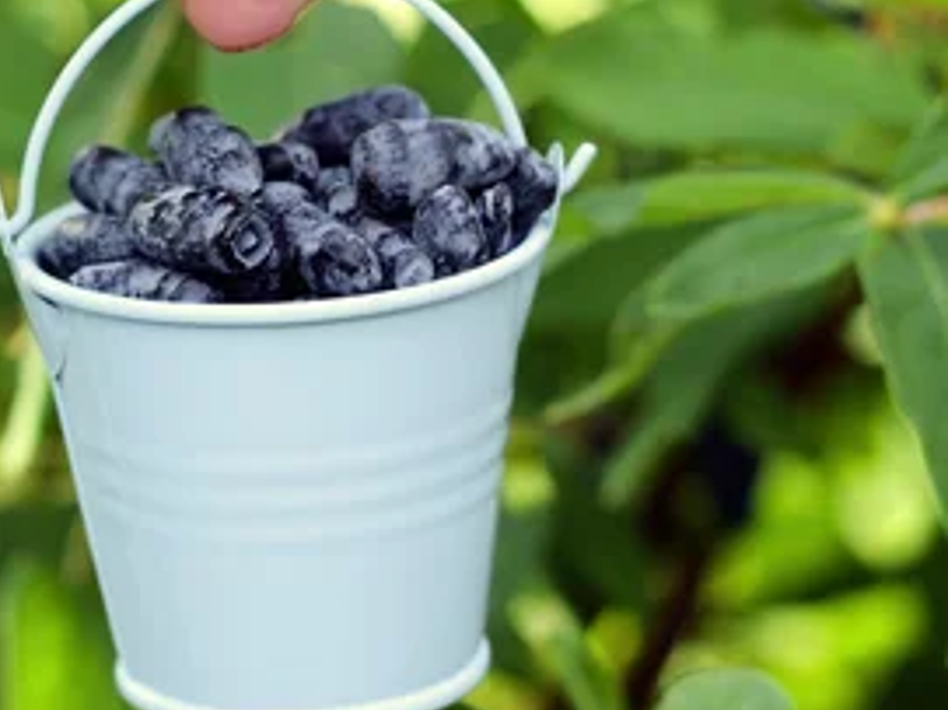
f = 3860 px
Input: Which is nearest the camera out of the bucket rim and the point at (x=582, y=54)?
Output: the bucket rim
Input: the depth at the miniature bucket located at (x=288, y=463)?
Output: 438 mm
Input: How far away from the viewer does the point at (x=232, y=208) sit?
Output: 435 mm
Input: How far off is the pile of berries from whoever took this picture?
Output: 444 mm
Input: What distance separates the point at (x=376, y=372) from the camera?
Output: 434 mm
